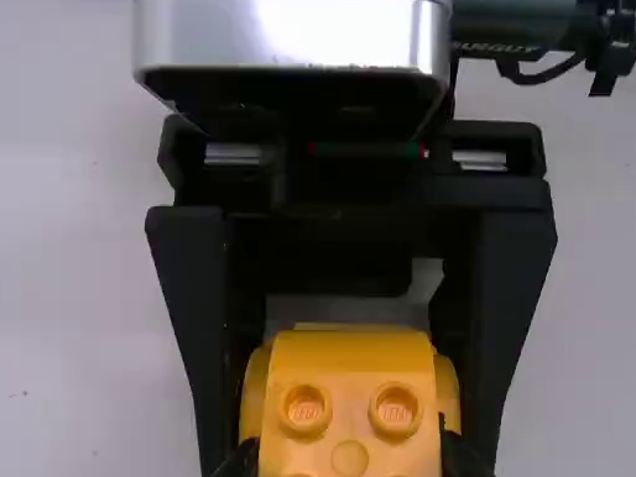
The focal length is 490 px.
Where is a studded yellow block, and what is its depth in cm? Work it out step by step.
Position in the image: (344, 403)
Edge pixels: (260, 451), (439, 451)
Size in pixels = 439 - 260 = 179 px
True size ≈ 3.2 cm
Depth = focal length × true size / size in pixels = 490 × 3.2 / 179 = 8.8 cm
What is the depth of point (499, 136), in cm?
12.5
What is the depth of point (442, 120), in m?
0.124
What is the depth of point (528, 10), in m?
0.075
